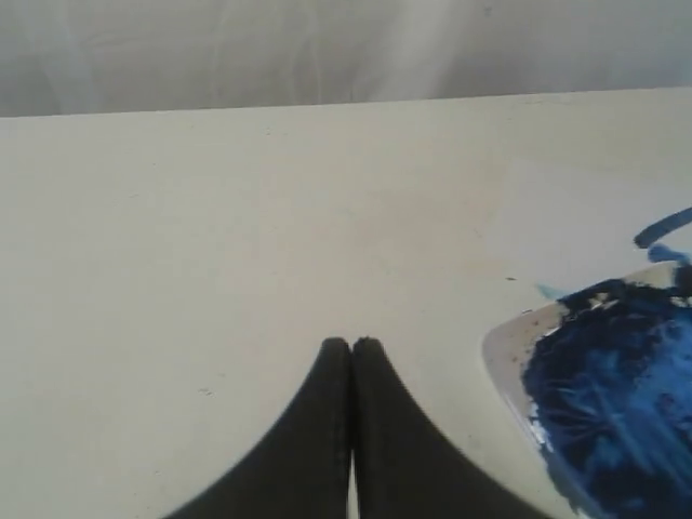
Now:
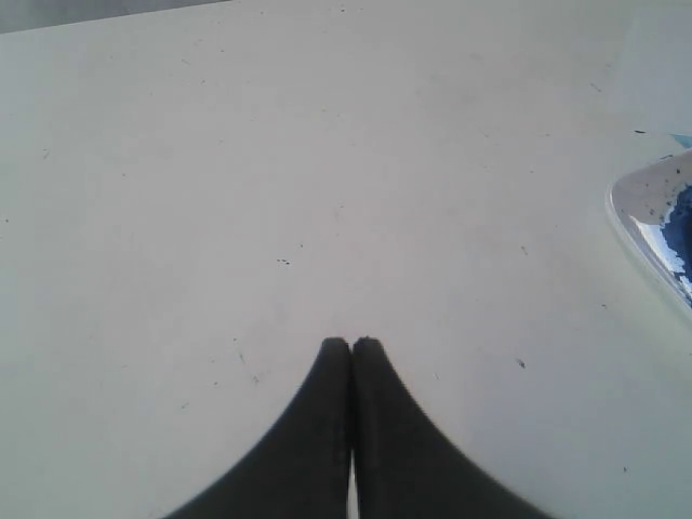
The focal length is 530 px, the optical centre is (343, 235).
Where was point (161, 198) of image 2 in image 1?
[93, 322]
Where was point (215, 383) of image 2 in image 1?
out of view
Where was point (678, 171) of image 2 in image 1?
[536, 323]
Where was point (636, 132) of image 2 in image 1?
[507, 279]
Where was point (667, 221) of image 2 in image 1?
[526, 367]
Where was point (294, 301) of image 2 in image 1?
[214, 436]
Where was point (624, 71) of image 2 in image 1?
[504, 219]
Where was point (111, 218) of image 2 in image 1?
[42, 343]
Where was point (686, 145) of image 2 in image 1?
[547, 297]
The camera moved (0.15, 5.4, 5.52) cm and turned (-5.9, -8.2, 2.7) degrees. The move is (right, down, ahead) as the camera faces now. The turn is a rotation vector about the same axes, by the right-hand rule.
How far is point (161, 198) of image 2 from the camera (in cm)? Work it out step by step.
Match in image 1: (93, 322)
Lens distortion: small
With the camera's turn undone = (93, 322) rotated by (5.9, 8.2, -2.7) degrees = (186, 273)
Disparity in y = 273 - 198 = 75 px
Pixels from centre = 273 - 235 = 38 px
Depth = (focal length * move down - pixels from centre * move ahead) / disparity = (530 * 5.4 - 38 * 5.52) / 75 = (2862 - 209.76) / 75 = 2652.24 / 75 = 35.4 cm
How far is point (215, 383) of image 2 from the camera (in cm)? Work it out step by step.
Match in image 1: out of view, so can't triangulate
Estimated depth: about 25.2 cm
